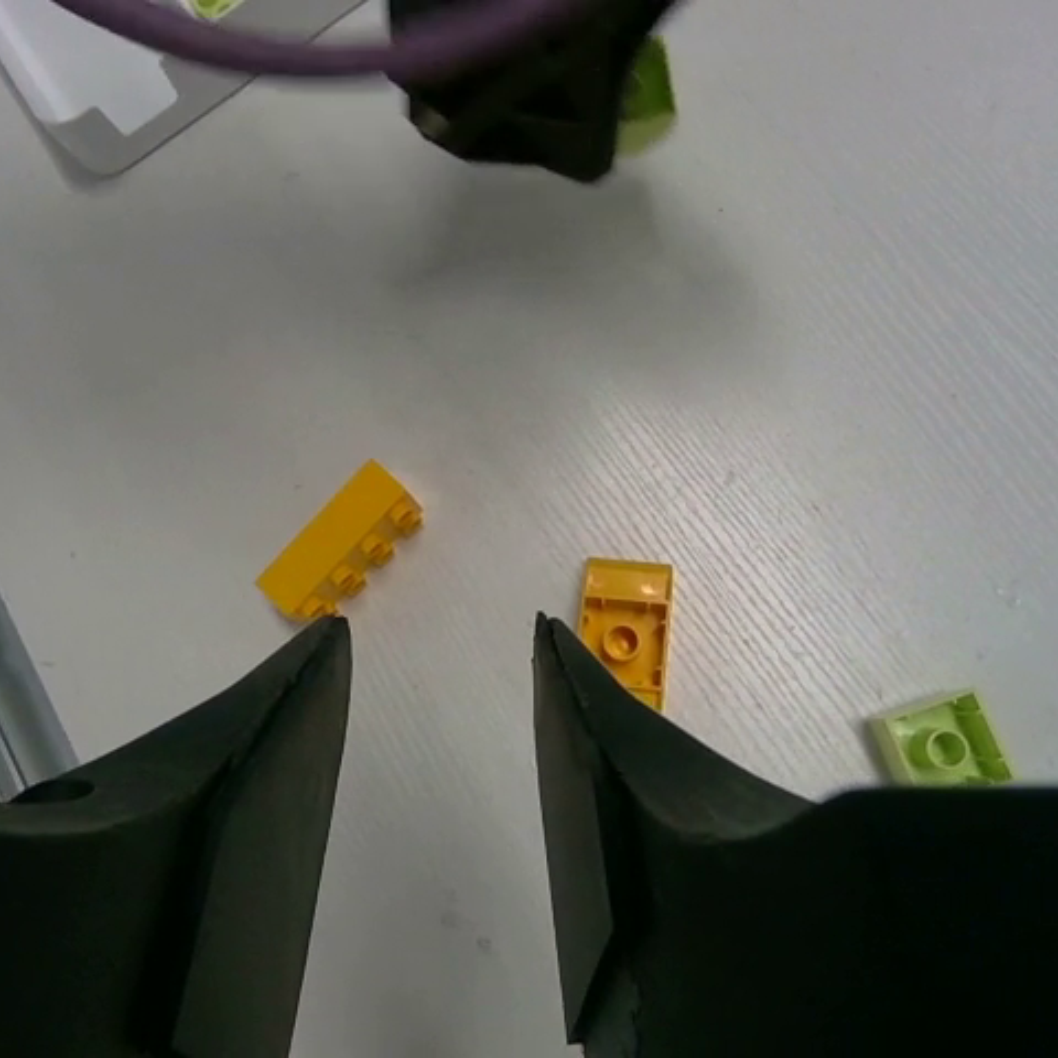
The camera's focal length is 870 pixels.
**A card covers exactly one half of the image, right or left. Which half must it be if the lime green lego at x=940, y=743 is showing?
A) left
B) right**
A

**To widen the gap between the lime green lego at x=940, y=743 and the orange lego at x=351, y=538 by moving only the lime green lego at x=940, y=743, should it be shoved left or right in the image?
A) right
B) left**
A

